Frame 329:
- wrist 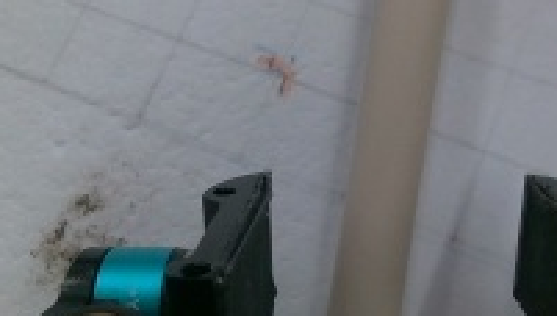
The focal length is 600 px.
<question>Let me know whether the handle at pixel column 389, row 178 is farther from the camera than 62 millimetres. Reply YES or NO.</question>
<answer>YES</answer>
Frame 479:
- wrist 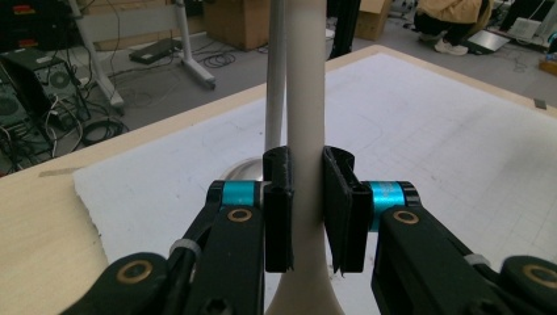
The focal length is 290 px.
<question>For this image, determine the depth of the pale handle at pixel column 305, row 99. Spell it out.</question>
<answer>one hundred one millimetres</answer>
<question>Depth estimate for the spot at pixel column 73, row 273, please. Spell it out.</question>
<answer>two hundred ninety-seven millimetres</answer>
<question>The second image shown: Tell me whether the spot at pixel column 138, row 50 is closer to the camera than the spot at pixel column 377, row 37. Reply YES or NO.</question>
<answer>YES</answer>
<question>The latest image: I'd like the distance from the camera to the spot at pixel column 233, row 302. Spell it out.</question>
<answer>forty-six millimetres</answer>
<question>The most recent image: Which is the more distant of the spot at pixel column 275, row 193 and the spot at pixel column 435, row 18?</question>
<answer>the spot at pixel column 435, row 18</answer>
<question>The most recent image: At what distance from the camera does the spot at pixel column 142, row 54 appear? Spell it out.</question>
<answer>two thousand one hundred fifty-one millimetres</answer>
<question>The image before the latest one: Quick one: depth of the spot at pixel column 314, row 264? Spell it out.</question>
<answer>one hundred twenty-one millimetres</answer>
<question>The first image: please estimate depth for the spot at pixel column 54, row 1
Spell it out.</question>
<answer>one hundred forty-five millimetres</answer>
